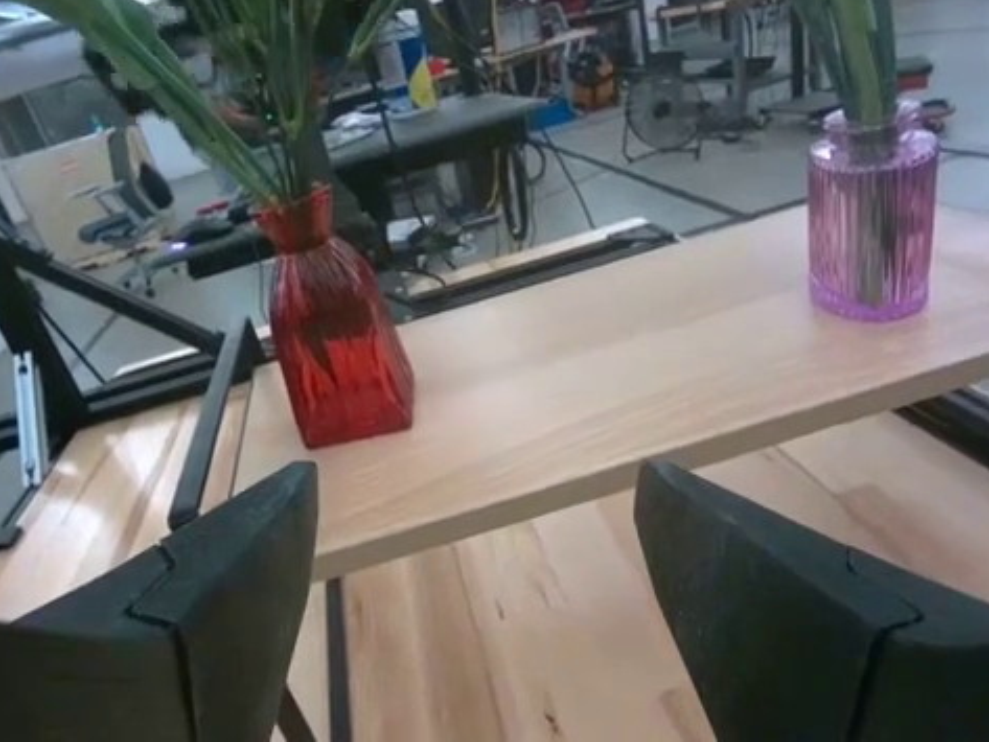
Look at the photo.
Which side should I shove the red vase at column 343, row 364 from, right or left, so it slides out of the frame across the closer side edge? right
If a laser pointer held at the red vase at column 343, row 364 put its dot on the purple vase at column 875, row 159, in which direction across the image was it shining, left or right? right
